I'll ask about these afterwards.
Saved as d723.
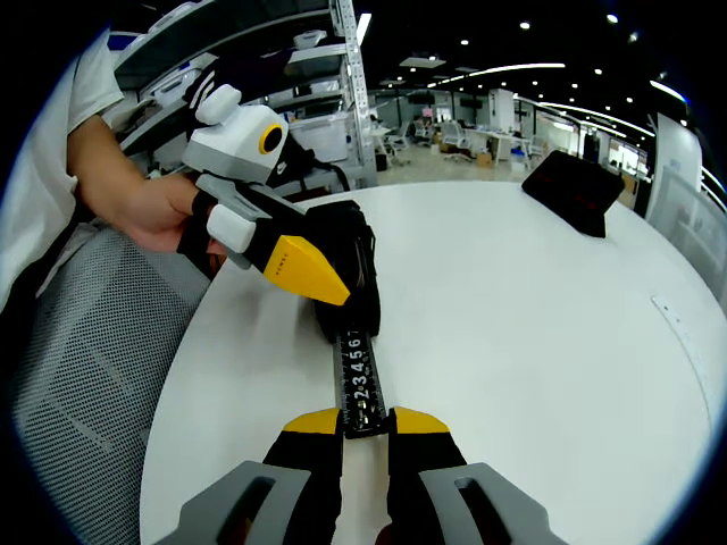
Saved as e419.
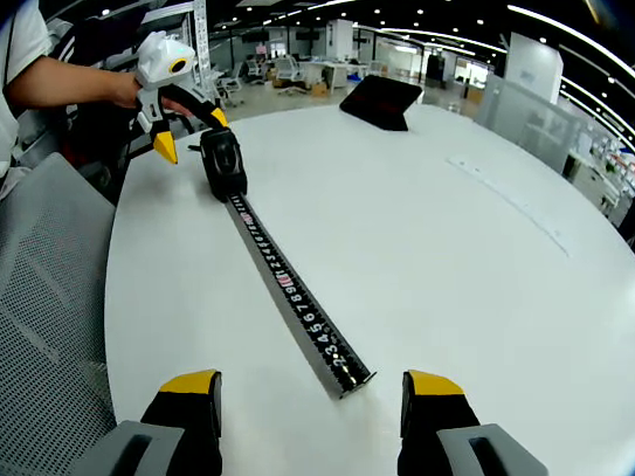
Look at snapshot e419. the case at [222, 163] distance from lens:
0.28 metres
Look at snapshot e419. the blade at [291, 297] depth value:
0.19 metres
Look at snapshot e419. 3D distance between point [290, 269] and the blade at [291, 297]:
0.03 metres
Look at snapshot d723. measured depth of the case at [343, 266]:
0.16 metres
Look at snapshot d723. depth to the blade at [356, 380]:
0.13 metres
